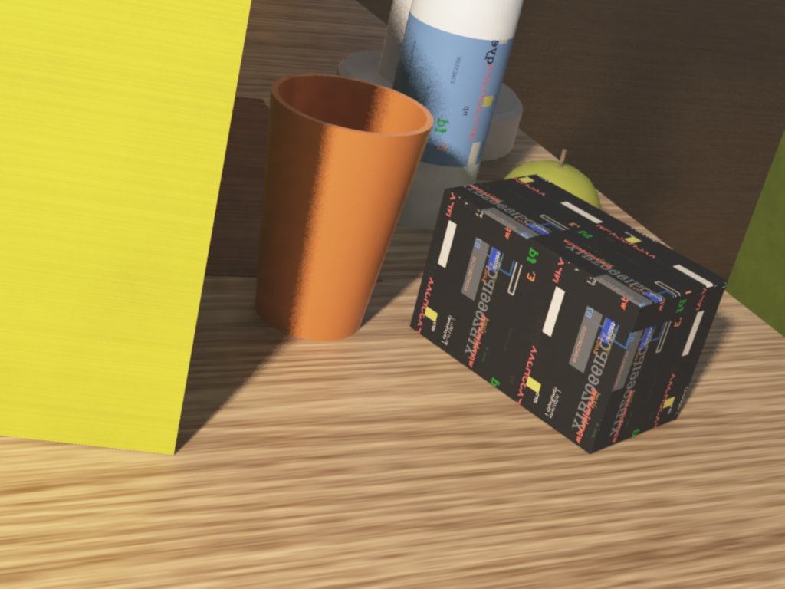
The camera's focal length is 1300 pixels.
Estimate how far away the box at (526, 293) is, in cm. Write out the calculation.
Real size ~ 13.6 cm
Edge pixels: (432, 241), (688, 383)
Size in the image = sqrt((688 - 432)**2 + (383 - 241)**2) = 293 px
Depth = focal length * real size / size in the image = 1300 * 13.6 / 293 = 60.3 cm
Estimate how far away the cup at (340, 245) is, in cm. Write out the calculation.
Real size ~ 12.3 cm
Edge pixels: (334, 340), (353, 78)
Size in the image = sqrt((353 - 334)**2 + (340 - 78)**2) = 263 px
Depth = focal length * real size / size in the image = 1300 * 12.3 / 263 = 60.8 cm
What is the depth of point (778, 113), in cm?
403.7
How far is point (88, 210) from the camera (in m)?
0.447
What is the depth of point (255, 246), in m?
0.677
